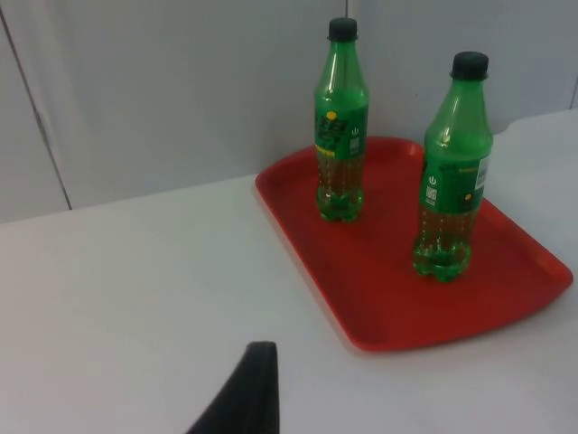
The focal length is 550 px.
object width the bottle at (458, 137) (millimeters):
57
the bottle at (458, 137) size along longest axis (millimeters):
229
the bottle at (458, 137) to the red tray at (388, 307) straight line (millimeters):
183
